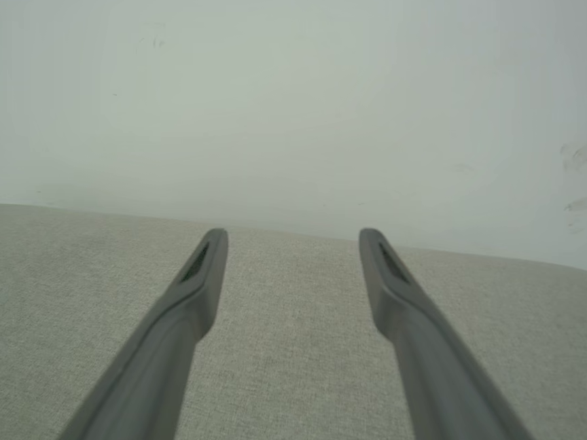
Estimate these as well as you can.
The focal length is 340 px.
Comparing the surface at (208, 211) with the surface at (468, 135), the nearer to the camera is the surface at (468, 135).
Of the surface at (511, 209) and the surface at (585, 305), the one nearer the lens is the surface at (585, 305).
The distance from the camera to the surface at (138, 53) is 587 millimeters.
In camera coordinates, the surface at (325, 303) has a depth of 328 millimeters.
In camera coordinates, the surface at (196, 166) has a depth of 658 millimeters.
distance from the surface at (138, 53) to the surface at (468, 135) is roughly 592 millimeters
